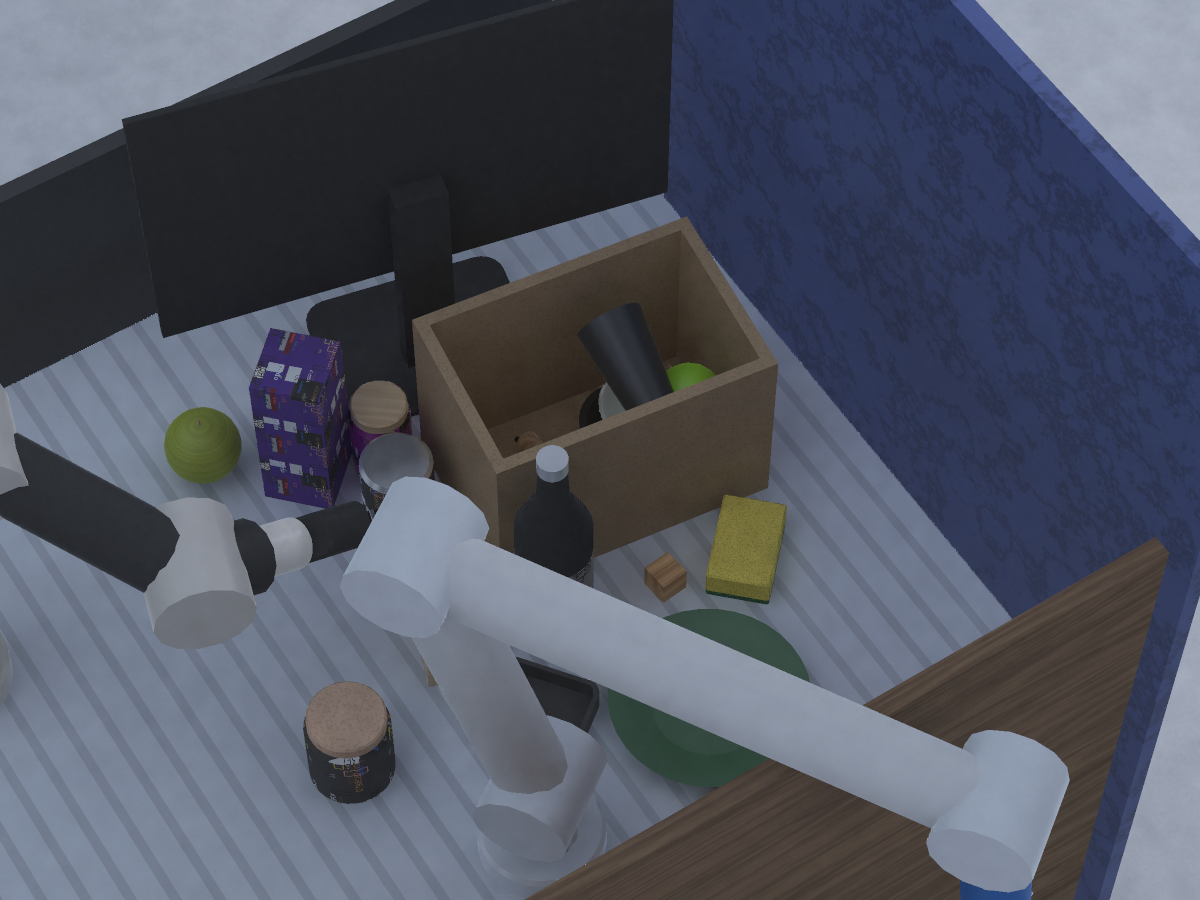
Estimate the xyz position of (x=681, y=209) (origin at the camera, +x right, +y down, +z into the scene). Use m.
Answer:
(0.096, -0.284, 3.871)

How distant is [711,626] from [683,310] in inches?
13.29

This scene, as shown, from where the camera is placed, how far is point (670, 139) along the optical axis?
12.467 feet

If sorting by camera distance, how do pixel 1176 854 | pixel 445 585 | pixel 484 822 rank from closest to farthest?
pixel 445 585 < pixel 484 822 < pixel 1176 854

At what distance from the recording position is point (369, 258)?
3.301 meters

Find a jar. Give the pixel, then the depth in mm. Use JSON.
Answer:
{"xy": [349, 742], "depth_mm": 3076}

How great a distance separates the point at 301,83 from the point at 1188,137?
6.803 feet

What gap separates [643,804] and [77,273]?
872 millimetres

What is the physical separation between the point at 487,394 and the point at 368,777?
446 millimetres

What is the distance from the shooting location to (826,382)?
372.8 cm

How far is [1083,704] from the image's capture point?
308.9 centimetres

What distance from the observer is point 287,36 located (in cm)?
488.5

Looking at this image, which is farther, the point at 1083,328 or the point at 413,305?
the point at 413,305

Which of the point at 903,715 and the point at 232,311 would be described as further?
the point at 232,311

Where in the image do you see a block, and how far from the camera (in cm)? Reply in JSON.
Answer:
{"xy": [665, 577], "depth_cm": 326.5}

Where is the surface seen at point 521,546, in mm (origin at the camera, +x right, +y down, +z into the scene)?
(-74, 91, 3101)

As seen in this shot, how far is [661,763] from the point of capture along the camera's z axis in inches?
124.61

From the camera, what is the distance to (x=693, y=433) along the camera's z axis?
126.35 inches

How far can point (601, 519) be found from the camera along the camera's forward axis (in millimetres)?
3260
